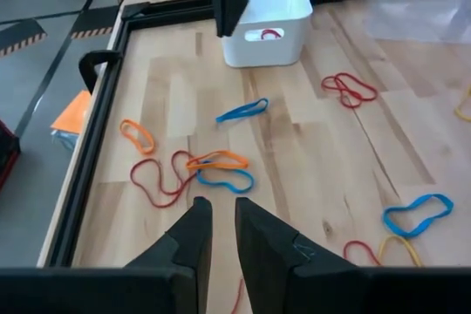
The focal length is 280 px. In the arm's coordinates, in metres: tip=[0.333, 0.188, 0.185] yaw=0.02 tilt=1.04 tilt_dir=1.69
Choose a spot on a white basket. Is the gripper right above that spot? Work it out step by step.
White basket: at (254, 48)
Spot straight below the gripper: (246, 312)
Gap right in the image ≈ 0.054 m
Gap up in the image ≈ 0.360 m
Image right, in the arm's axes = (cos(yaw), sin(yaw)) = (cos(0.02), sin(0.02)) = (1.000, 0.020)
Image up, in the arm's axes = (-sin(yaw), cos(yaw)) = (-0.020, 1.000)
Move = gap right × image right + gap up × image up = 0.054 × (1.000, 0.020) + 0.360 × (-0.020, 1.000) = (0.047, 0.361) m
Target = tip + move = (0.333, 0.188) + (0.047, 0.361) = (0.380, 0.549) m
Length of the move = √(0.047² + 0.361²) = 0.364 m
Lined up (within 0.02 m)? 0.364 ≥ 0.02, so no
